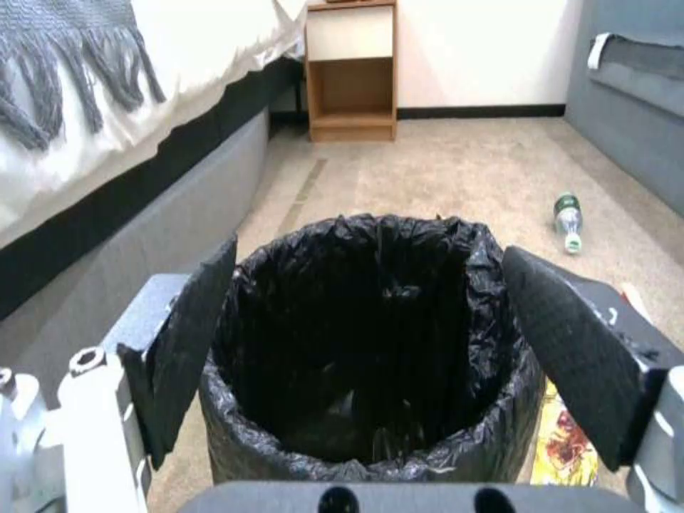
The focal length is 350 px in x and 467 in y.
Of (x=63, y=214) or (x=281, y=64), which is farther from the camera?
(x=281, y=64)

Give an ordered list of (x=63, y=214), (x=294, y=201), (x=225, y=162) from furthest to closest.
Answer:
(x=294, y=201), (x=225, y=162), (x=63, y=214)

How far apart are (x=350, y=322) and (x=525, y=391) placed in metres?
0.216

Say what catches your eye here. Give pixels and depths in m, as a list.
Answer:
- bin (370, 343): 0.418 m

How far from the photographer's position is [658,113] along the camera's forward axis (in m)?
1.016

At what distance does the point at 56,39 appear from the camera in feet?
1.425

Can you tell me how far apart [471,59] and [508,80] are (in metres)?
0.204

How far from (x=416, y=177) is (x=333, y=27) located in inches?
24.44

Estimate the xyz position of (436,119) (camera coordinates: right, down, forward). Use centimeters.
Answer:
(50.8, -54.0, 183.9)

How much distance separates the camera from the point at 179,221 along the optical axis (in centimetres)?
78.0

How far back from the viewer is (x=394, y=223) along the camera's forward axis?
1.262 feet

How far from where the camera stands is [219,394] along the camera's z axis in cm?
22.7

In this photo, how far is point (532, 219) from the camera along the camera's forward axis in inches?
39.43

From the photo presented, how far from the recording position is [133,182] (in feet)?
2.092

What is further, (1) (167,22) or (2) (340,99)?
(2) (340,99)

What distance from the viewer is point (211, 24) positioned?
78.4cm

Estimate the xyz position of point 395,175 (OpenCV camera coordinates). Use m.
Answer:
(0.207, -0.224, 1.304)

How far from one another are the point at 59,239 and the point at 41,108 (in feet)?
0.508
